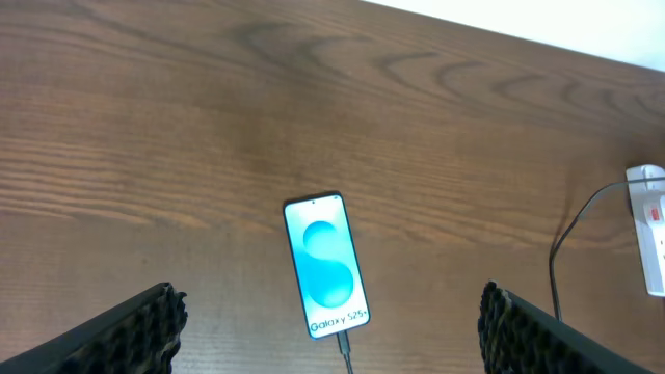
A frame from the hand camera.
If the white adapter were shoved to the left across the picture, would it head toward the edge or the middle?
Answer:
The middle.
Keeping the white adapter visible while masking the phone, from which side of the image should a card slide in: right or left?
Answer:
Left.
